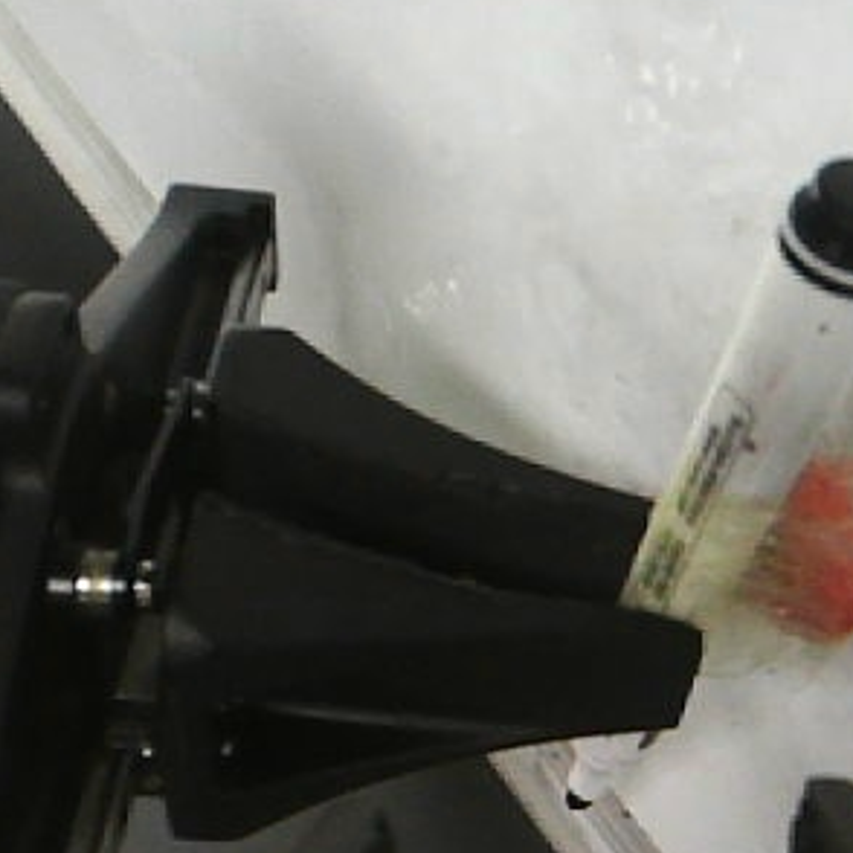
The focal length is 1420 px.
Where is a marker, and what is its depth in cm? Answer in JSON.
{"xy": [822, 300], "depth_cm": 16.4}
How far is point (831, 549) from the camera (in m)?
0.212
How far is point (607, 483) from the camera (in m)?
0.261
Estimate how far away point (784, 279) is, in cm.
16.6
